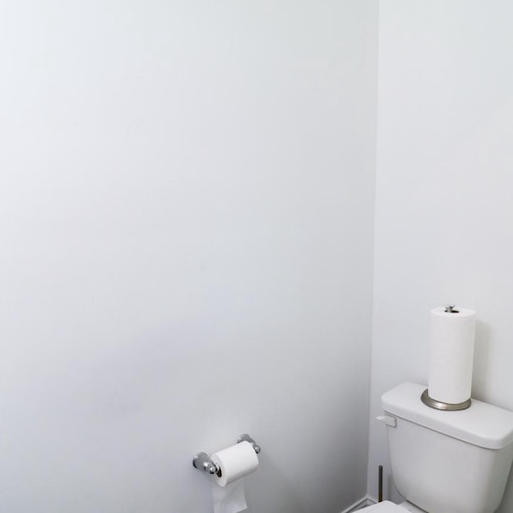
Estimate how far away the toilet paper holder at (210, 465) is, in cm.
130.2
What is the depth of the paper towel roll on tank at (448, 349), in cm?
135.8
